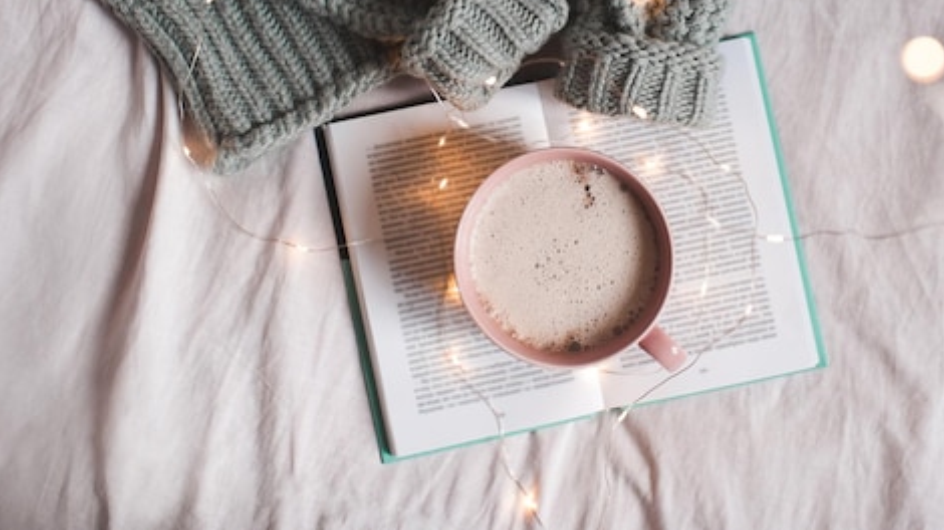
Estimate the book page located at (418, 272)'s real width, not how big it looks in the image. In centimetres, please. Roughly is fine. approximately 13 centimetres
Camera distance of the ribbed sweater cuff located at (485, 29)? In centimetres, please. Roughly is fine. approximately 70 centimetres
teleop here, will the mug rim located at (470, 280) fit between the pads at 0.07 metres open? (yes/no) no
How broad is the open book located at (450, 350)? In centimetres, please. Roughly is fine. approximately 24 centimetres
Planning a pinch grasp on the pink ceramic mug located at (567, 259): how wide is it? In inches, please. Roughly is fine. approximately 4 inches
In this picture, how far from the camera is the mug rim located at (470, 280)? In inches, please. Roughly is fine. approximately 28 inches
